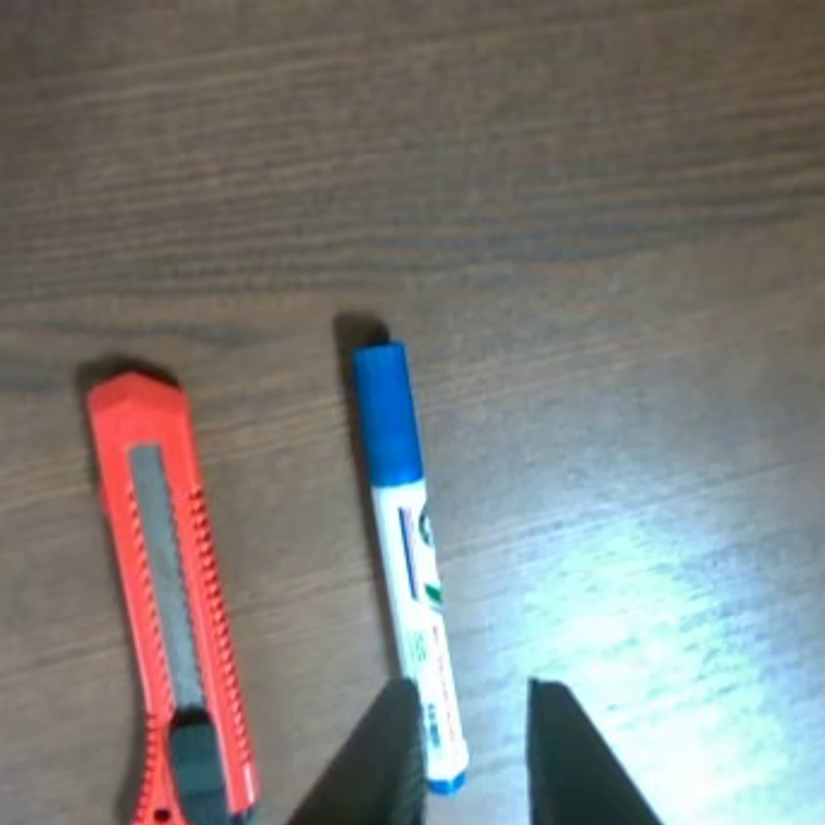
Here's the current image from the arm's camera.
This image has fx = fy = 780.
Input: Starting your eye at the blue marker near (386, 412) in the image and moving it to the red cutter near (200, 766), does your gaze move right or left?
Output: left
Input: Viewing this photo the right way up, on which side of the blue marker near (386, 412) does the red cutter near (200, 766) appear: left or right?
Output: left
